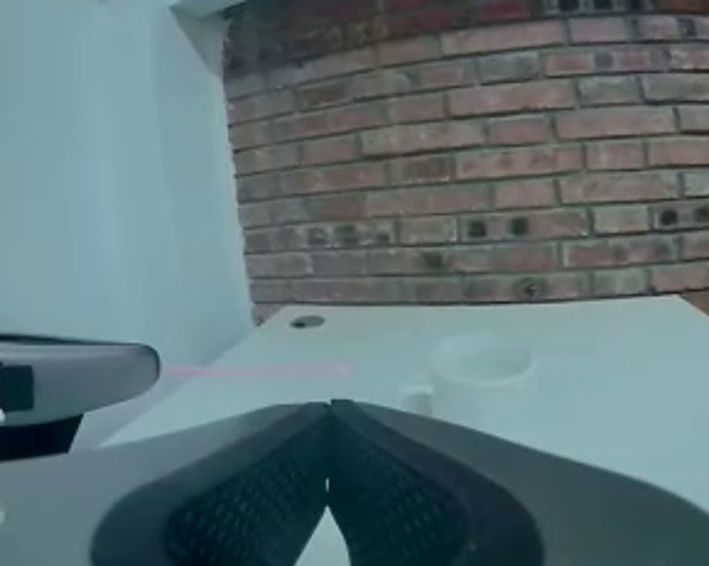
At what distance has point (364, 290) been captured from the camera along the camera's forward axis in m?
0.781

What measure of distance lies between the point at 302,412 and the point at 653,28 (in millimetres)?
851

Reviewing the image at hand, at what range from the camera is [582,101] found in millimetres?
567

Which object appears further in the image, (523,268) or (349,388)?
(523,268)

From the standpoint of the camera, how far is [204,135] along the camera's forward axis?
28.30 inches

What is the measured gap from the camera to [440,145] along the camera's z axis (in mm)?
661

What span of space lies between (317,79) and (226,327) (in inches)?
22.66

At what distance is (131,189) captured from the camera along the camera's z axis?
2.085 feet

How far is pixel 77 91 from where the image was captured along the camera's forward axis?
1.796 ft

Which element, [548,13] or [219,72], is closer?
[548,13]

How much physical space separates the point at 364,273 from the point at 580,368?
0.444 meters

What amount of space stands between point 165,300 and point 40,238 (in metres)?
0.260

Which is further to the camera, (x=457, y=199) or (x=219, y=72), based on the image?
(x=219, y=72)

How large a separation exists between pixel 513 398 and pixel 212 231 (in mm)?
661

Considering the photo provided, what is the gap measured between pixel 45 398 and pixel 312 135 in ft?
2.298

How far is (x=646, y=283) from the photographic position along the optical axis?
0.615 meters

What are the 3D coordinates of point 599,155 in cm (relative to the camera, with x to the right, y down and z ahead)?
(45.1, -22.0, 58.4)

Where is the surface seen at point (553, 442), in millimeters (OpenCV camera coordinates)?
(194, 160, 335)

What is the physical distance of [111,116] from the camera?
1.992 feet

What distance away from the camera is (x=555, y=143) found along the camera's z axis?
1.974 ft

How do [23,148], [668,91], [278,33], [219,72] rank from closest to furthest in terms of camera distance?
[23,148] < [668,91] < [278,33] < [219,72]

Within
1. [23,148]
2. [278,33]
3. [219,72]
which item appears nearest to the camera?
[23,148]

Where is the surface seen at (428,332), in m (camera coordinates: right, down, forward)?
(0.127, 0.086, 0.641)
